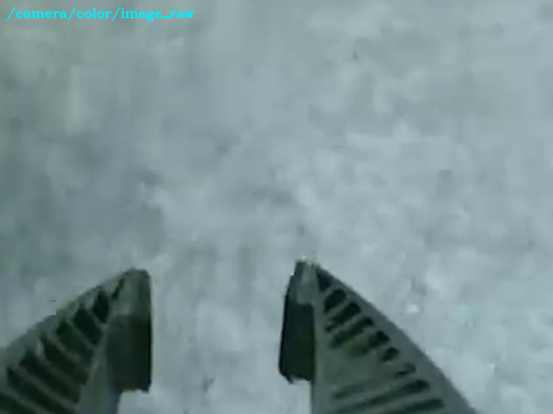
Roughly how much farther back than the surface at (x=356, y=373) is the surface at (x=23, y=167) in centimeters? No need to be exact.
11
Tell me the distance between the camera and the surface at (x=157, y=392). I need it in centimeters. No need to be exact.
20
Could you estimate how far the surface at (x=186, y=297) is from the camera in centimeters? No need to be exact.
21
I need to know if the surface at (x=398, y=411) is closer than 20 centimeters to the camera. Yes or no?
yes
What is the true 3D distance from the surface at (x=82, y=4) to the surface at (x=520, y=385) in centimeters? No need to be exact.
17
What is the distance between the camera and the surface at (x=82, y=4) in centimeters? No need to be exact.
23
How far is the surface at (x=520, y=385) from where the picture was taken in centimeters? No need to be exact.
22
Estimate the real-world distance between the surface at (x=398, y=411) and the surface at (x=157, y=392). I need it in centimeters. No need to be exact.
12
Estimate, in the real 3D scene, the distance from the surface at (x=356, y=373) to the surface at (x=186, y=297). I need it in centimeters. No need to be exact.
11
